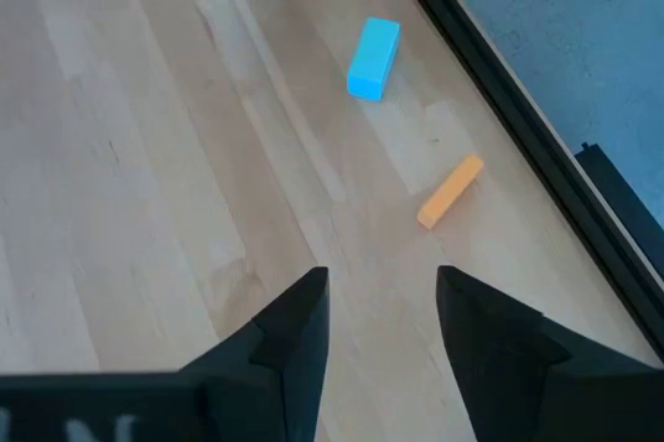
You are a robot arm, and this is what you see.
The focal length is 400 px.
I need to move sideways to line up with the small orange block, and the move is 8.0 centimetres to the right.
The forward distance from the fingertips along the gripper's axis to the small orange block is 20.0 centimetres.
